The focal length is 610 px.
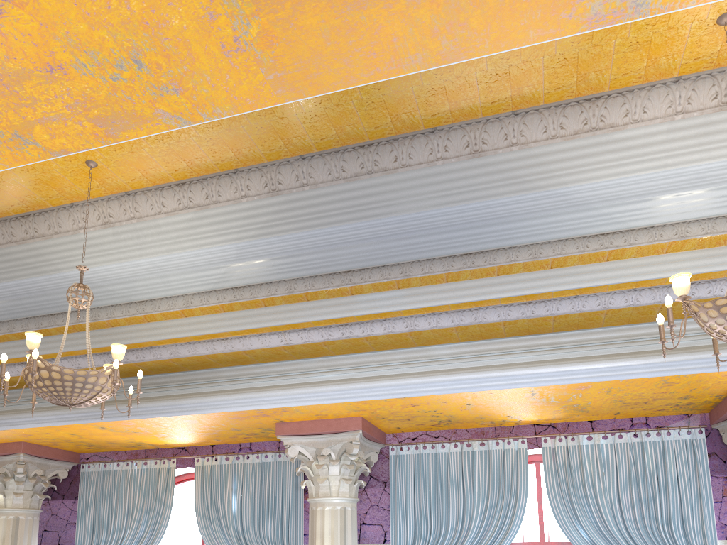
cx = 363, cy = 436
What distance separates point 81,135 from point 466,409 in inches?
191

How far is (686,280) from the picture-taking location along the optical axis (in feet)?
11.4

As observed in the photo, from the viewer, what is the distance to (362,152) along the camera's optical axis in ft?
15.8

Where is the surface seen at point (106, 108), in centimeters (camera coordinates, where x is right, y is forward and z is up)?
(-87, 206, 111)

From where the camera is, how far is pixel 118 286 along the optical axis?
20.0 feet

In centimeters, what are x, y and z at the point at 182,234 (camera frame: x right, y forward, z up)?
(-163, 547, 181)

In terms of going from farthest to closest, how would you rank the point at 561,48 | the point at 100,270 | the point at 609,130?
the point at 100,270 > the point at 609,130 > the point at 561,48

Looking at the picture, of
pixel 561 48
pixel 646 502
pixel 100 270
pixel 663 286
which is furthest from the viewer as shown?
pixel 646 502

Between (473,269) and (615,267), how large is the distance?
114 centimetres

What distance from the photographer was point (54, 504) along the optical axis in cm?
916

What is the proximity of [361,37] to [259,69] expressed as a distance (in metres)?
0.34

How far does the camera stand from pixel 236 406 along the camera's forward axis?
6.45 m

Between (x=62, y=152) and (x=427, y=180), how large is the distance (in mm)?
3146

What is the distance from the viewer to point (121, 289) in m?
6.12

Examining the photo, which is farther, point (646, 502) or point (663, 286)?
point (646, 502)

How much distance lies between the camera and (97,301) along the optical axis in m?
6.25

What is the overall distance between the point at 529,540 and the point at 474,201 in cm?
437

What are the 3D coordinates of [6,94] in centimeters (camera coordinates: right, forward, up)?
(-117, 199, 112)

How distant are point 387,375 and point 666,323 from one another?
2.60 meters

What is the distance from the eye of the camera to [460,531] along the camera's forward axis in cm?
723

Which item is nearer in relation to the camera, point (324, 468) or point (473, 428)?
point (324, 468)

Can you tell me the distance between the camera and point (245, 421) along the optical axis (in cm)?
703

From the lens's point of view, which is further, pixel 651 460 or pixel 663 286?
pixel 651 460
